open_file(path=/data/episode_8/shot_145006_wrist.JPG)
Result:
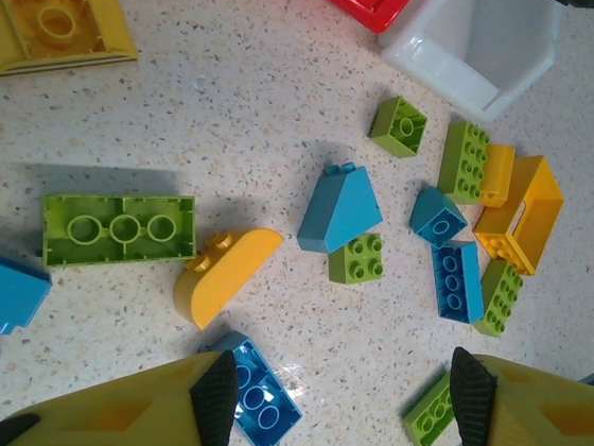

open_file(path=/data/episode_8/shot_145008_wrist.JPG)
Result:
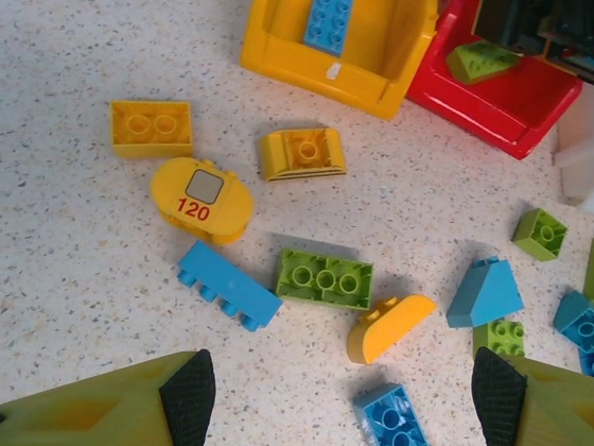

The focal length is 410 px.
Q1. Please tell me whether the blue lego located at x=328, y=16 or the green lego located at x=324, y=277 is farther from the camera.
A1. the blue lego

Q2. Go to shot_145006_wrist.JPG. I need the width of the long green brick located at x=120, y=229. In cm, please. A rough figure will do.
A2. 3 cm

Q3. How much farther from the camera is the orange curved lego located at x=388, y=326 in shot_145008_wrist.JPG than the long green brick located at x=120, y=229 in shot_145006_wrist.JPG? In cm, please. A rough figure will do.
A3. 8 cm

